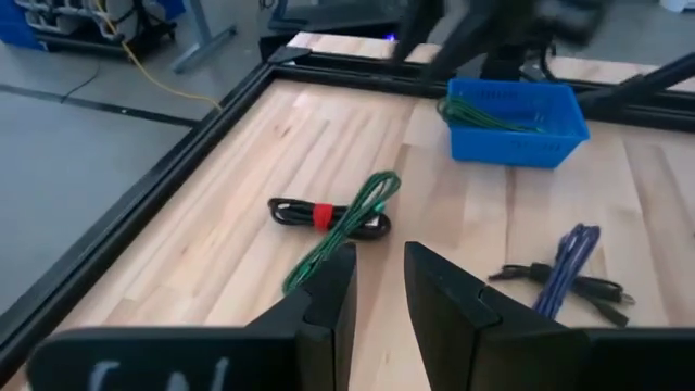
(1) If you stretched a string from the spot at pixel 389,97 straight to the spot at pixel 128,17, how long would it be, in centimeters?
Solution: 262.3
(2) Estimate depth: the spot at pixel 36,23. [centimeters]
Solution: 248.4
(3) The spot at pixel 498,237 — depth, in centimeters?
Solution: 36.3
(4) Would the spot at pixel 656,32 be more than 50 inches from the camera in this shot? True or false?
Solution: true
